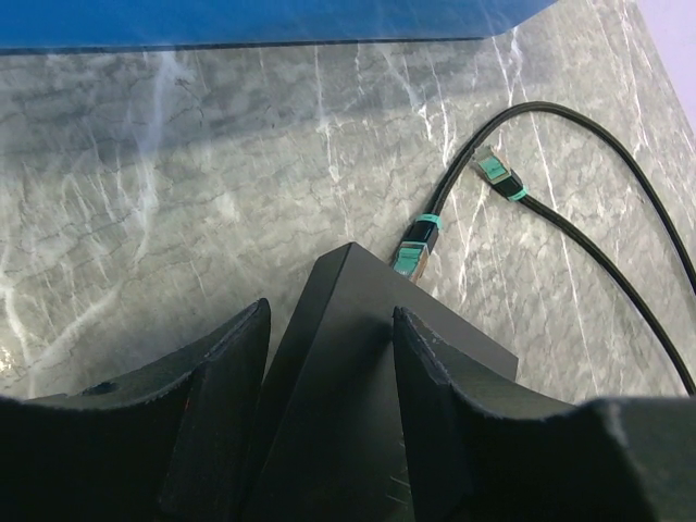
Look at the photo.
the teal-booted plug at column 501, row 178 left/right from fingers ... Right: 9.6cm
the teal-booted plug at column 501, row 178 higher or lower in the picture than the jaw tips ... Higher
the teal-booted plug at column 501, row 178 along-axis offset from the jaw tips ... 11.8cm
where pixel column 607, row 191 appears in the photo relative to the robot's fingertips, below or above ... Above
